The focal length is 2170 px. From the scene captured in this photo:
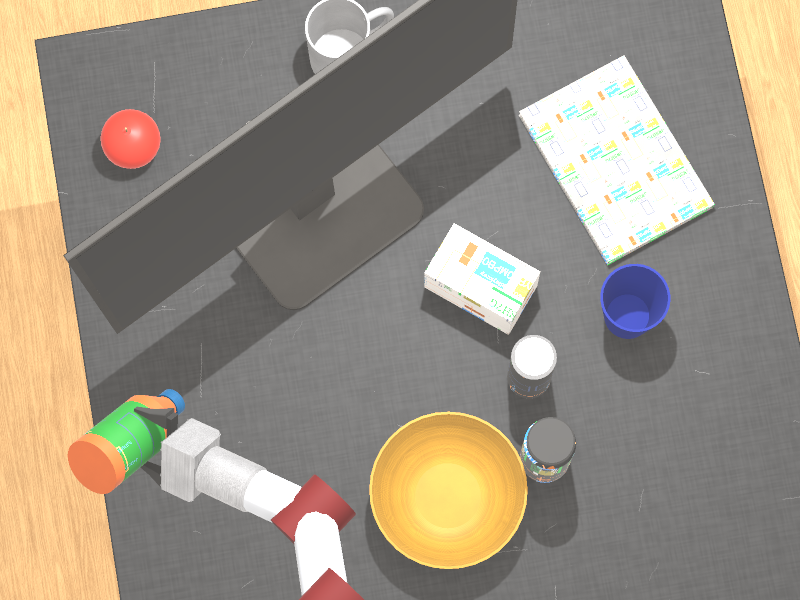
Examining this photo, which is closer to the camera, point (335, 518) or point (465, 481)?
point (335, 518)

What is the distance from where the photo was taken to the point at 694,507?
2.605m

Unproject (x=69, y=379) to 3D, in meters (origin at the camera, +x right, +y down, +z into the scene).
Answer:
(-0.520, 0.125, 3.409)

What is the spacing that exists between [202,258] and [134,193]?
0.243 meters

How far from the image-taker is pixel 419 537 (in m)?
2.586

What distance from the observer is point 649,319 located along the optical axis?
264.8 centimetres

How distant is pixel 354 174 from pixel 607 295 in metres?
0.351

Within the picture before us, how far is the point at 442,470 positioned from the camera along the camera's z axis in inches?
102.93

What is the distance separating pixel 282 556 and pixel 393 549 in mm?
133

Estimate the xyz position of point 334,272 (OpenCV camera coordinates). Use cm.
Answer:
(-8.1, -3.4, 266.4)

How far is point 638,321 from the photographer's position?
2652mm

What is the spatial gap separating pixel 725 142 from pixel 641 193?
0.130 m

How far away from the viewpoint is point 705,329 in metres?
2.653

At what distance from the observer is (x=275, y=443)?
262.8cm

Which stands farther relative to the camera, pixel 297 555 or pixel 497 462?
pixel 497 462

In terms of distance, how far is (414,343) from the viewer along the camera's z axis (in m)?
2.653
